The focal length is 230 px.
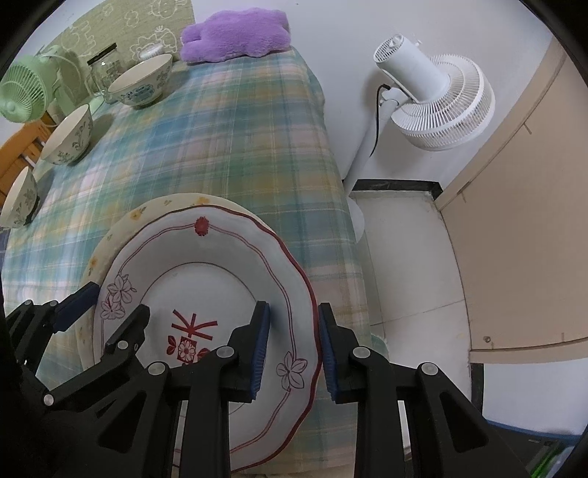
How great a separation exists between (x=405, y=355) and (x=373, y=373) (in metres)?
0.97

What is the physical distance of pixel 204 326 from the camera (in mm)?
136

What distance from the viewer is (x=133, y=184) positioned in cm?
21.7

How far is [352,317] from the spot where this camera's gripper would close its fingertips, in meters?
0.07

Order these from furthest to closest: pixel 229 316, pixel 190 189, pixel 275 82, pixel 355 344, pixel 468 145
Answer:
1. pixel 468 145
2. pixel 275 82
3. pixel 190 189
4. pixel 229 316
5. pixel 355 344

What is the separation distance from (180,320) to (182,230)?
0.204 feet

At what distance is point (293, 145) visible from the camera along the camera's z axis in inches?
9.16

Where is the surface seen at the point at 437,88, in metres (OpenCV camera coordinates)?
(0.298, -0.334, 0.301)

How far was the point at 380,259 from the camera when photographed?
956 millimetres

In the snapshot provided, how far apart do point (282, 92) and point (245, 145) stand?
0.13 meters

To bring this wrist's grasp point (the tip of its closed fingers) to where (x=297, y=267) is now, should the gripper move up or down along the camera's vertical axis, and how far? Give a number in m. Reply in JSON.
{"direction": "up", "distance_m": 0.028}

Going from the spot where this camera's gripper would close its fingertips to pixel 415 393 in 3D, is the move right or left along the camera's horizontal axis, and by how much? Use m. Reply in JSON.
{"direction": "right", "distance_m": 0.044}

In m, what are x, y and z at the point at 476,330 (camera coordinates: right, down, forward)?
(0.906, 0.388, 0.785)

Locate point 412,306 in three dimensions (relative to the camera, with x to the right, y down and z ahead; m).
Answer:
(0.538, 0.242, 0.888)

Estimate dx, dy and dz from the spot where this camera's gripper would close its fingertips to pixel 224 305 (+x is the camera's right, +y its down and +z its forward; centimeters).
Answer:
(-4.5, -0.2, 1.0)

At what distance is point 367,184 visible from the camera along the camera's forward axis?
102.1 cm

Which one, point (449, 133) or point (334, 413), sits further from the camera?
point (449, 133)

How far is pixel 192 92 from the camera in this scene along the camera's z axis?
280 mm

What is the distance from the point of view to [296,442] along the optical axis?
13.8 cm

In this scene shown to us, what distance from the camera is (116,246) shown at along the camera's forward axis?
14.0cm

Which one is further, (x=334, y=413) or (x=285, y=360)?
(x=334, y=413)

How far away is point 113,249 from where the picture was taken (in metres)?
0.14

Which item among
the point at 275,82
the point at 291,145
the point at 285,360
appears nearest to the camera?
the point at 285,360

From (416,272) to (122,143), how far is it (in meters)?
1.12

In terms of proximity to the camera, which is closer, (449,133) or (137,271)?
(137,271)

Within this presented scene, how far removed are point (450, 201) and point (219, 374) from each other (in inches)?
49.02

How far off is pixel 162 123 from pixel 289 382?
1.151ft
